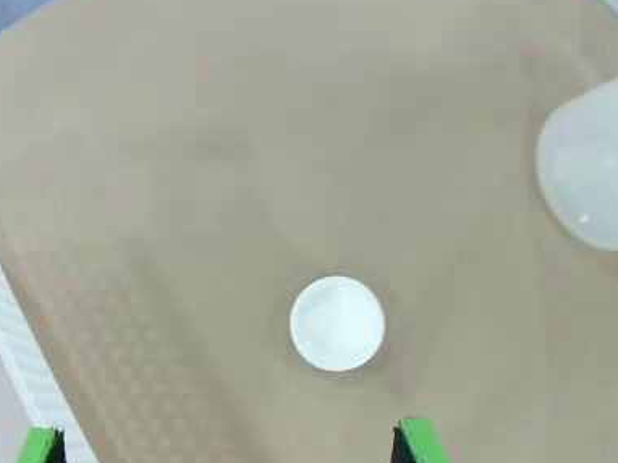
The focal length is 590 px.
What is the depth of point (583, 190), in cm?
30.2
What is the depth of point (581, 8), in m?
0.364
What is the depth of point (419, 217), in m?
0.340
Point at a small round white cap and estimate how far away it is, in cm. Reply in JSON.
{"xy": [337, 321], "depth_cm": 32.4}
